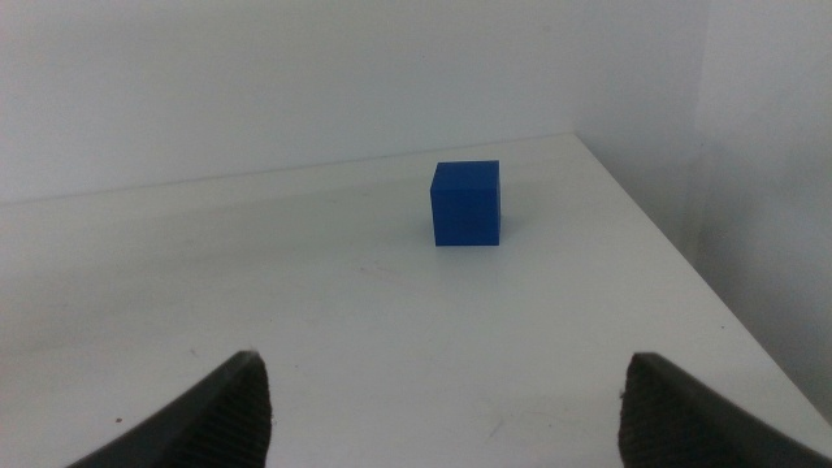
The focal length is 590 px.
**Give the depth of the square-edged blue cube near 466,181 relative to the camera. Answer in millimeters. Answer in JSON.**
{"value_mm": 436}

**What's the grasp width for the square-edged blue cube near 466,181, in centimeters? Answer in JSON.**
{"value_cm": 5.0}

